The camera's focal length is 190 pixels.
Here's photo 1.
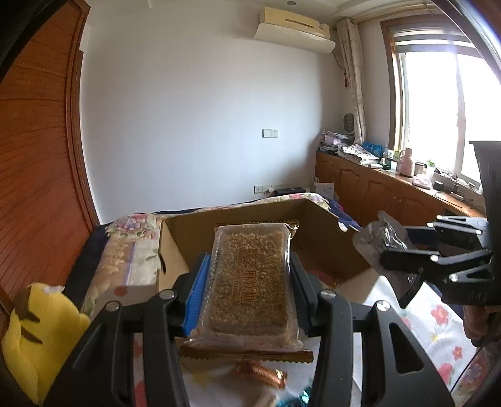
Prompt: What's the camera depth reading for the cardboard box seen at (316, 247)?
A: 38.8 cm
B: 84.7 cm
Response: A

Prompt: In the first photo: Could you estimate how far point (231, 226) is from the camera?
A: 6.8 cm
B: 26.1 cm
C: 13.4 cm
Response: C

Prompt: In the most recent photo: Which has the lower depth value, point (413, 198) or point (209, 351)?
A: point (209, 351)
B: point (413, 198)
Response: A

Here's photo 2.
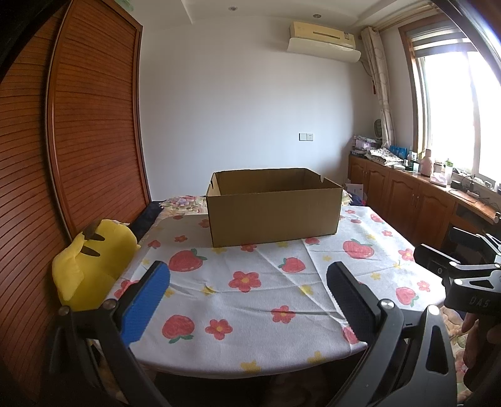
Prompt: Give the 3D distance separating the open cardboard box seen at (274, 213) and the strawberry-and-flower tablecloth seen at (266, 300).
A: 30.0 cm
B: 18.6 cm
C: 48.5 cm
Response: B

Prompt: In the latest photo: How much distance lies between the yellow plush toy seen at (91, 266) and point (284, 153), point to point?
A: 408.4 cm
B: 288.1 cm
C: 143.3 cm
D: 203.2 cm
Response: D

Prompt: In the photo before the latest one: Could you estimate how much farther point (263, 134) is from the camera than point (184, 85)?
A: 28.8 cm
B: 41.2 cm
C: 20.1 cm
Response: B

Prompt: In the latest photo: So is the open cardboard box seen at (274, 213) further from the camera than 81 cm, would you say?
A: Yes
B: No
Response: B

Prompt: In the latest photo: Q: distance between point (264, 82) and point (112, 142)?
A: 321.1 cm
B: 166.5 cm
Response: B

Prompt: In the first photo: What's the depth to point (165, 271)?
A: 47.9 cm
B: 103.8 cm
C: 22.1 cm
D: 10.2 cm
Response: C

